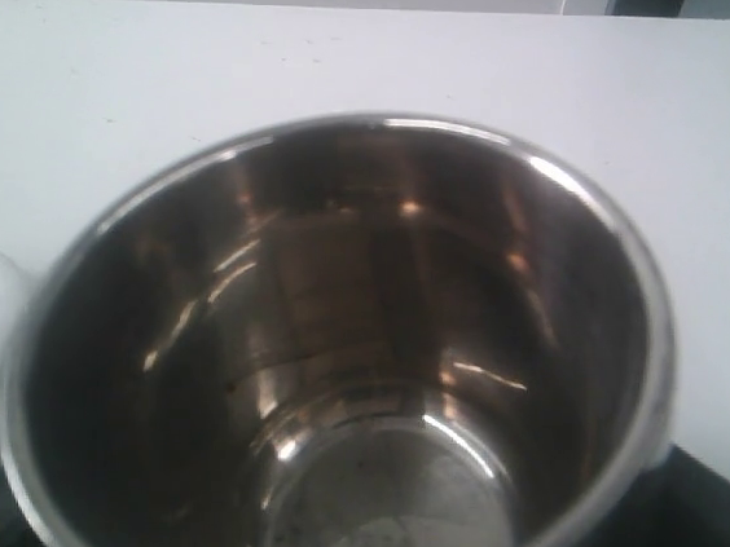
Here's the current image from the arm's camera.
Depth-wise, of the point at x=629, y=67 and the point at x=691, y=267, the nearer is the point at x=691, y=267.
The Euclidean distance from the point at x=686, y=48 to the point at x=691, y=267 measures 18.2 centimetres.
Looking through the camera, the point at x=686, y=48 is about 32.9 centimetres away.
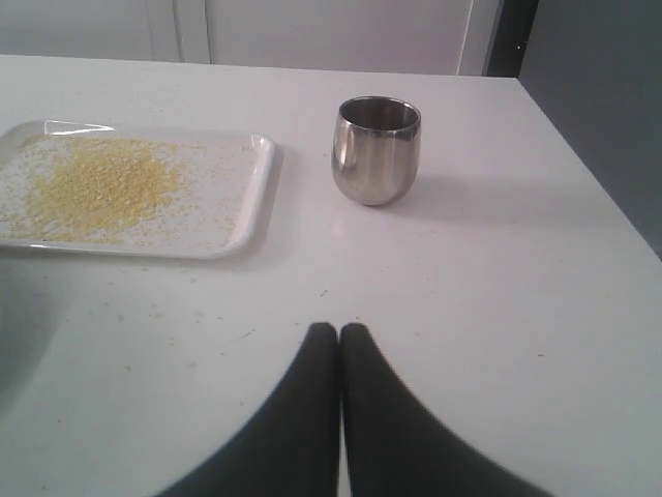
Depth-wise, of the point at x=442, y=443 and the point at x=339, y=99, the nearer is the point at x=442, y=443.
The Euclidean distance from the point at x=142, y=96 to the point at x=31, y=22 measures 67.2 centimetres.
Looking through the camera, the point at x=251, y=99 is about 62.6 centimetres away.
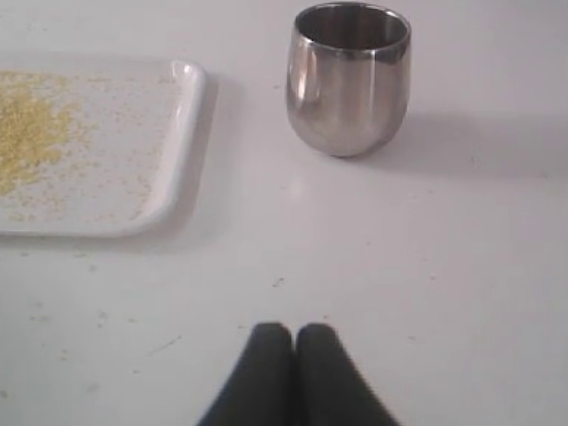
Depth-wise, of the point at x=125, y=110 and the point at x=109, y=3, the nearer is the point at x=125, y=110.
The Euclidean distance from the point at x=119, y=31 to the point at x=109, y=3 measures 6.1 centimetres.
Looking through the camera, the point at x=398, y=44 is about 40.2 centimetres away.
